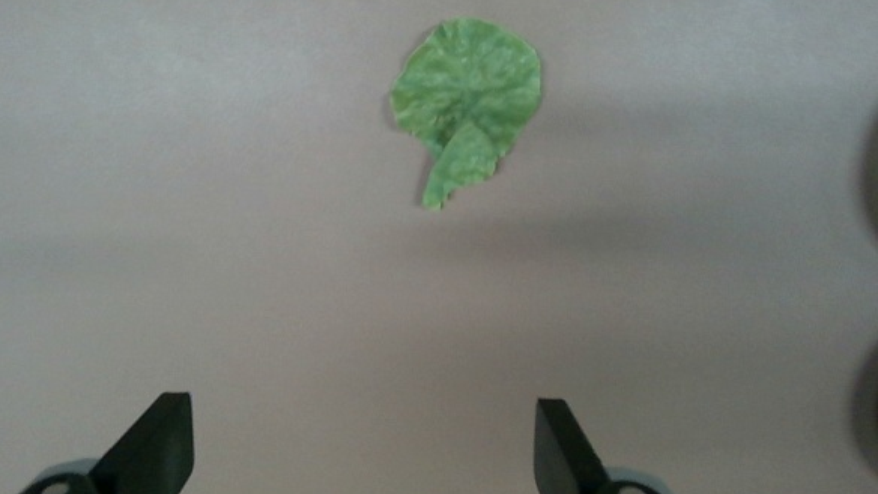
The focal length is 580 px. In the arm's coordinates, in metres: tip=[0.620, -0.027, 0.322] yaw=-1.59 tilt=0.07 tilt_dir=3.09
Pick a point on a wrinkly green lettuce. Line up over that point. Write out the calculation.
Wrinkly green lettuce: at (465, 93)
Spot straight below the gripper: (390, 221)
Offset right in the picture ≈ 0.060 m
Offset up in the picture ≈ 0.101 m
Picture right, in the arm's axes = (cos(yaw), sin(yaw)) = (cos(-1.59), sin(-1.59)) = (-0.019, -1.000)
Picture up, in the arm's axes = (-sin(yaw), cos(yaw)) = (1.000, -0.019)
Move = offset right × picture right + offset up × picture up = 0.060 × (-0.019, -1.000) + 0.101 × (1.000, -0.019) = (0.100, -0.062) m
Target = tip + move = (0.620, -0.027) + (0.100, -0.062) = (0.720, -0.089) m
Length of the move = √(0.100² + (-0.062)²) = 0.118 m
Lined up before moving (within 0.02 m)? 0.118 ≥ 0.02, so no
